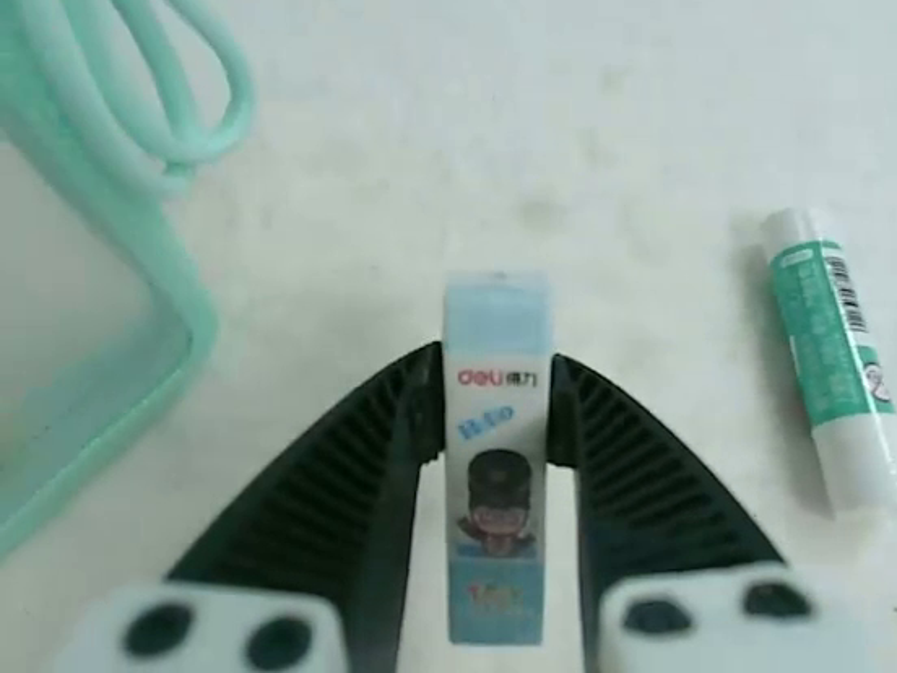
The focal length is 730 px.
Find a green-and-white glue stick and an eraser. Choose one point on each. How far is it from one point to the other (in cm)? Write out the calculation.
Green-and-white glue stick: pixel (832, 363), depth ≈ 18.4 cm
Eraser: pixel (496, 446), depth ≈ 12.4 cm
Offset across the image ≈ 8.2 cm
Depth offset = 18.4 - 12.4 = 6.0 cm
Total distance = √(offset across the image² + depth offset²) = √(8.2² + 6.0²) = 10.2 cm
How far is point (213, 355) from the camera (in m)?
0.193
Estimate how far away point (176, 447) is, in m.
0.180
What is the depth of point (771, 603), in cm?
7.5
